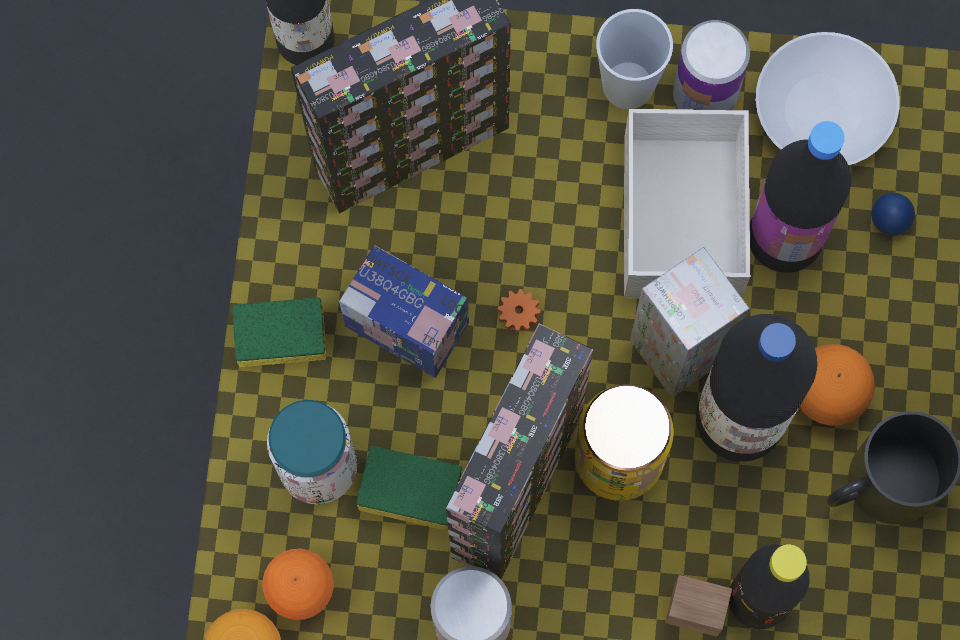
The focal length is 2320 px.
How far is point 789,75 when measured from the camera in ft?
7.708

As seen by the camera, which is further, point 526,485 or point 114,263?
point 114,263

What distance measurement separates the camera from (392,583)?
223.2cm

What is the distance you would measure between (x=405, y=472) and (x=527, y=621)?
18.5 cm

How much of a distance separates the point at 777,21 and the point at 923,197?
0.743m

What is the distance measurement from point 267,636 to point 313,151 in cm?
47.1

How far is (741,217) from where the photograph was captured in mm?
2272

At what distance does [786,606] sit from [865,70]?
0.584m

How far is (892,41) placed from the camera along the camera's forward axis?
3.011 m

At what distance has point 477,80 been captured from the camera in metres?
2.169

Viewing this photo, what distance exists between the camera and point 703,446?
2.264m

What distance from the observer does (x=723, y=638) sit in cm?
221.7

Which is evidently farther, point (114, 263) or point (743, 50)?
point (114, 263)

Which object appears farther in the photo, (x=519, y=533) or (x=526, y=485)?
(x=519, y=533)

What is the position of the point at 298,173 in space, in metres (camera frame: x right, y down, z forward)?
(-0.183, -0.148, 2.338)

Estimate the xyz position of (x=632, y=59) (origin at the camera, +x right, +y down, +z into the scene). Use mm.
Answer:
(155, -265, 2354)

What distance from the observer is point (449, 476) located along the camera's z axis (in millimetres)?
2223

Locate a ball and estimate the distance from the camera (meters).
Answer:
(893,214), 2.280 meters

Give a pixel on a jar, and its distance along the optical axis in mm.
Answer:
(623, 442), 2119 mm
